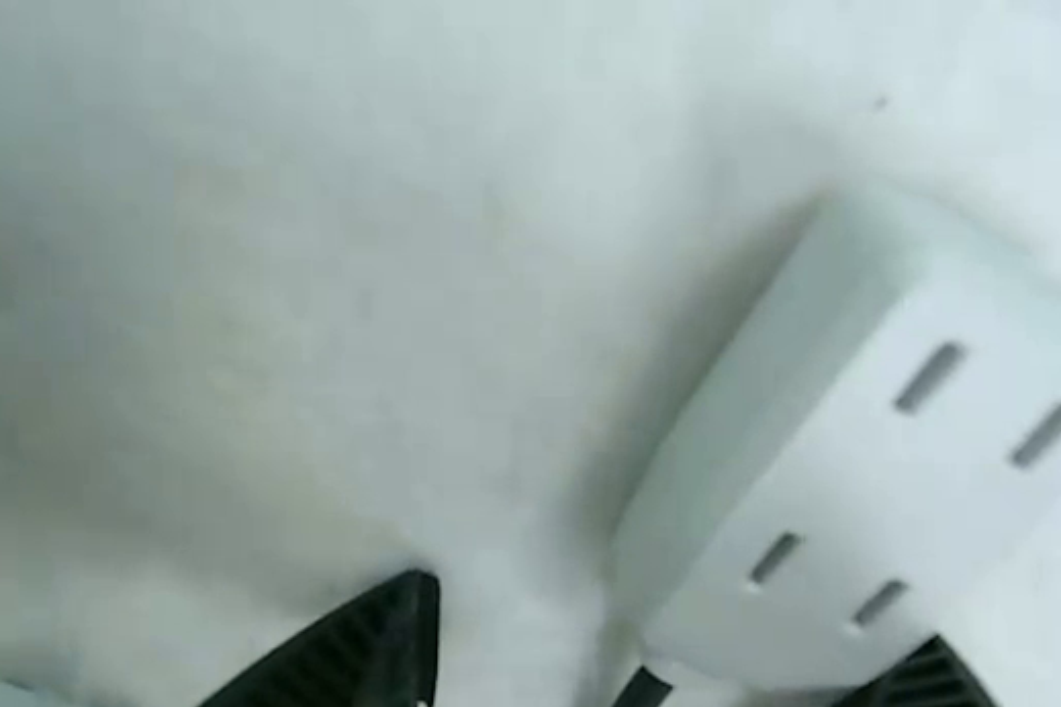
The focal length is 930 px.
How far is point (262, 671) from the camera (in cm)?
10.5
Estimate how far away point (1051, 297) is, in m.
0.092
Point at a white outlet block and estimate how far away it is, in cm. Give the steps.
Location: (914, 393)
Endpoints: (710, 374), (992, 567)
Apparent size = √((992 − 710)² + (567 − 374)²) = 342 px
Physical size ≈ 3.7 cm
Depth = focal length × physical size / apparent size = 930 × 3.7 / 342 = 10.1 cm
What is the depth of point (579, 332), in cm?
11.3
